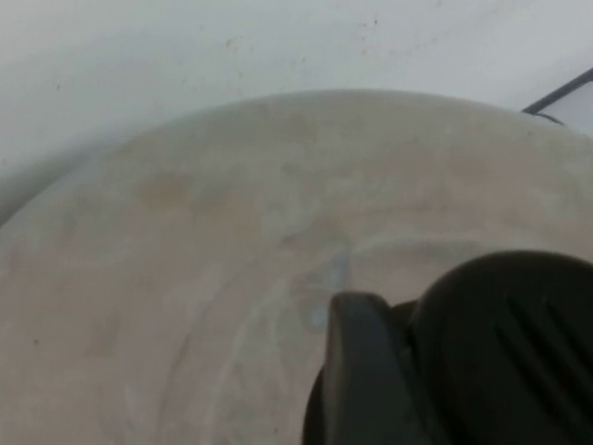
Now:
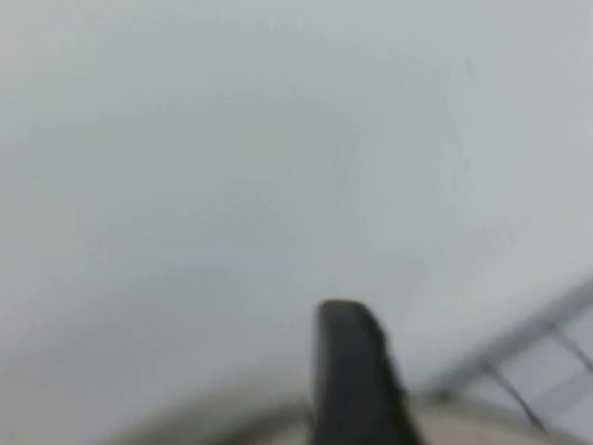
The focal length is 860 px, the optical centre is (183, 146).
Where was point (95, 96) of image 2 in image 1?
out of view
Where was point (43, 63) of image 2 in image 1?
out of view
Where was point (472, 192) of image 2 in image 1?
out of view
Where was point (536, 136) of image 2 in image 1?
out of view
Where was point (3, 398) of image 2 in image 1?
out of view
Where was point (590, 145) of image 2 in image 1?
out of view
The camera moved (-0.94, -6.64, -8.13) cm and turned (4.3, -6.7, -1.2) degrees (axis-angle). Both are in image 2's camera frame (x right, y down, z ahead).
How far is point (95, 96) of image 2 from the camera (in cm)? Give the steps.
Same point in image 1: out of view, so can't triangulate
Depth by eye ~ 23.0 cm
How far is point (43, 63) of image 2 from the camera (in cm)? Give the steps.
Same point in image 1: out of view, so can't triangulate
Depth by eye ~ 21.6 cm
